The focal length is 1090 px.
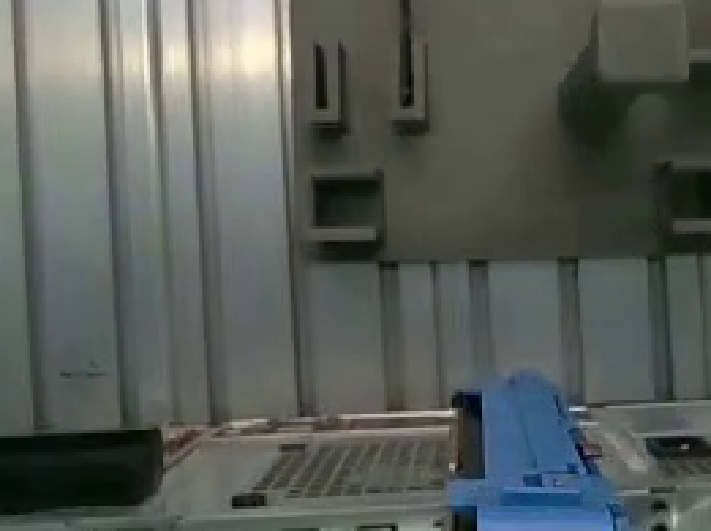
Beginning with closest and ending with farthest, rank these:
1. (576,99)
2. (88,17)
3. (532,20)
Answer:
(576,99), (532,20), (88,17)

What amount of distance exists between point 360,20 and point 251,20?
0.051m

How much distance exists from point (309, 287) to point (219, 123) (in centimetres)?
8.4

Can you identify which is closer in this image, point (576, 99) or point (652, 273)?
point (576, 99)

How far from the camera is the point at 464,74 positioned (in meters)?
0.474

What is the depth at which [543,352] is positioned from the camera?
47.8 centimetres

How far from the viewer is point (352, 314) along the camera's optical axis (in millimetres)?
489

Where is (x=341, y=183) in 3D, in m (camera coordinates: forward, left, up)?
(0.452, 0.005, 0.034)

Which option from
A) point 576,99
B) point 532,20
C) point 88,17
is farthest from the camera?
point 88,17

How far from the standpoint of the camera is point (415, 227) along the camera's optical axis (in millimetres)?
478

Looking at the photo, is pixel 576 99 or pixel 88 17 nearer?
pixel 576 99

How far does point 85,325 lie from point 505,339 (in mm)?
189

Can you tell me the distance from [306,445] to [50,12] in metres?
0.233

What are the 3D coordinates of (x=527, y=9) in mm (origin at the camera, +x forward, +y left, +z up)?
(469, -76, 113)

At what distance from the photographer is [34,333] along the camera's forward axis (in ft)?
1.657

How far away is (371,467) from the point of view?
37.0 cm

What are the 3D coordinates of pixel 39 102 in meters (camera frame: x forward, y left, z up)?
(0.503, 0.142, 0.074)

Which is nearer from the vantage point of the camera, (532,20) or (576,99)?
(576,99)

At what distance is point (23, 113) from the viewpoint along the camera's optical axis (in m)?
0.504

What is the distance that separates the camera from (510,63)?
471 mm

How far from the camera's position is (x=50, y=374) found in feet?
1.655

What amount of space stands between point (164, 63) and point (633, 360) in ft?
0.817

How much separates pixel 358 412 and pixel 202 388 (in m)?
0.071
